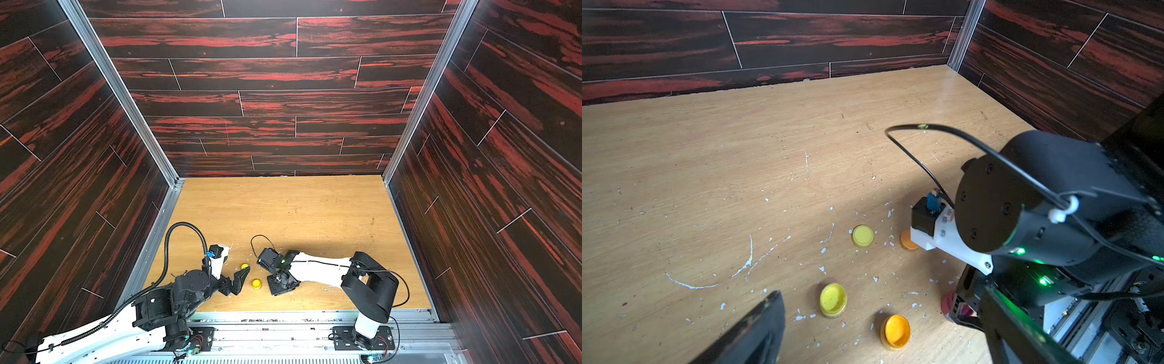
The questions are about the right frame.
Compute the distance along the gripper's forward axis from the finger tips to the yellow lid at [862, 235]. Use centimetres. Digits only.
18.5

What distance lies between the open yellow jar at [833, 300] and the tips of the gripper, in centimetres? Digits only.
18.3

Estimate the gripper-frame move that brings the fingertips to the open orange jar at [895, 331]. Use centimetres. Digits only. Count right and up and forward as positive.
+1.7, -16.2, +7.7

